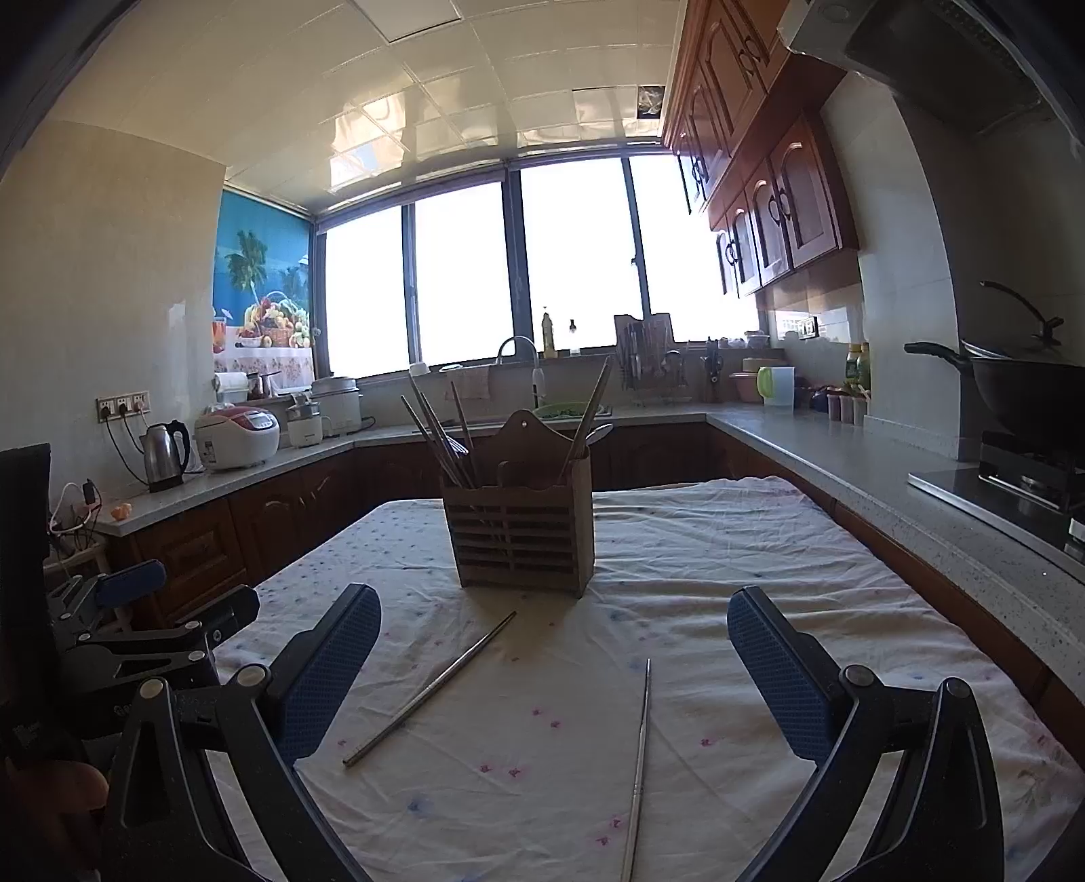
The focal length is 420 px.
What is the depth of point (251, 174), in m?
1.340
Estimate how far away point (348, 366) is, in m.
2.360
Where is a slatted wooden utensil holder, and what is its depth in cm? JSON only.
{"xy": [521, 531], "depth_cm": 41.2}
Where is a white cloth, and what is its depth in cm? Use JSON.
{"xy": [510, 779], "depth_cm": 19.2}
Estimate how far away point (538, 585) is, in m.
0.422
